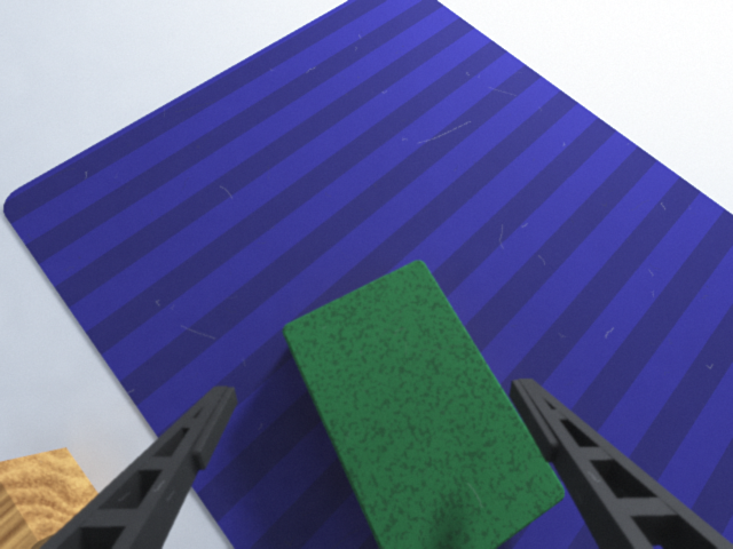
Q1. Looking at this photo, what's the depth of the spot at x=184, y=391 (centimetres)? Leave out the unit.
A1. 13.6

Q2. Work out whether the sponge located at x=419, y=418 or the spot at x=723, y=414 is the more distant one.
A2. spot at x=723, y=414

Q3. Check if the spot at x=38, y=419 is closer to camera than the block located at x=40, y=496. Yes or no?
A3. no

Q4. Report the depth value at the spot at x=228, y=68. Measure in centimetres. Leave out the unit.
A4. 19.5

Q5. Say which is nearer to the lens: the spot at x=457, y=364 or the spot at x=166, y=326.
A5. spot at x=457, y=364

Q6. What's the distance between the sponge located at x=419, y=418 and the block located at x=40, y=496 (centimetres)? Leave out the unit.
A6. 12.6

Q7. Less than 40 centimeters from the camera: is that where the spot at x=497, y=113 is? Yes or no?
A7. yes

